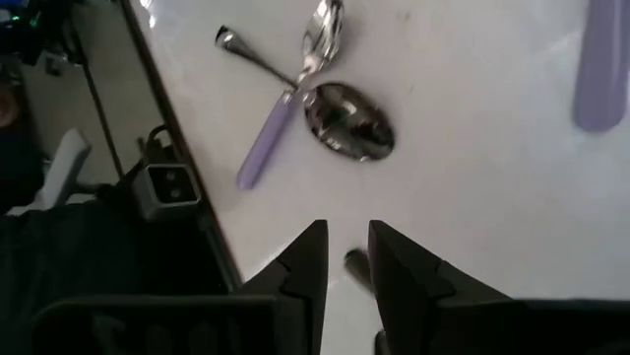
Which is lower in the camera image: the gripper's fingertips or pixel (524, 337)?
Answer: In the camera image, pixel (524, 337) appears lower than the gripper's fingertips.
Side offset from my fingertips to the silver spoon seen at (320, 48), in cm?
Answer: For the silver spoon seen at (320, 48): 1.0 centimetres to the left.
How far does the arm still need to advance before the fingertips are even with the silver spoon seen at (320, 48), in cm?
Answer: It's 14.4 centimetres.
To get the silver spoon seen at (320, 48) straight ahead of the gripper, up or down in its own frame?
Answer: To aim directly at the silver spoon seen at (320, 48), the end effector must shift, in its own frame, up.
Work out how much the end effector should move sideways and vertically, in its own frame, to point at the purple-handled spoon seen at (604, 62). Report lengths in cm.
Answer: The sideways and vertical offset from the gripper's axis to the purple-handled spoon seen at (604, 62) is 12.4 centimetres to the right and 5.5 centimetres up.
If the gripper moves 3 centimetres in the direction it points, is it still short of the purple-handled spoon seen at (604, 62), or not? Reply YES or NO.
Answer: YES
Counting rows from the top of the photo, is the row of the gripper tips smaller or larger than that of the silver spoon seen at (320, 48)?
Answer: The row number is larger for the gripper tips.
